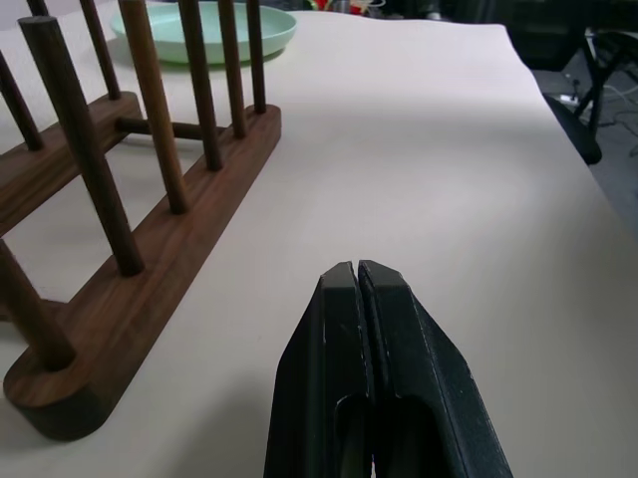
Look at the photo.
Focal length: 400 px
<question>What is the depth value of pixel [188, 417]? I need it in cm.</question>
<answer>roughly 11.8 centimeters</answer>
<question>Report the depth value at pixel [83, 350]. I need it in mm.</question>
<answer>roughly 116 millimeters</answer>
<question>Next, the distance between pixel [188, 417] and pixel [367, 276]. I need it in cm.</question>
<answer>roughly 7.5 centimeters</answer>
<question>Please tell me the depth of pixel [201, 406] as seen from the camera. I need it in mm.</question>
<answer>roughly 121 millimeters</answer>
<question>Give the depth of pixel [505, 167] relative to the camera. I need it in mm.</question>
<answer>roughly 248 millimeters</answer>
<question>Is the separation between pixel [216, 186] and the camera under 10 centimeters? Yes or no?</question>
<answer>no</answer>
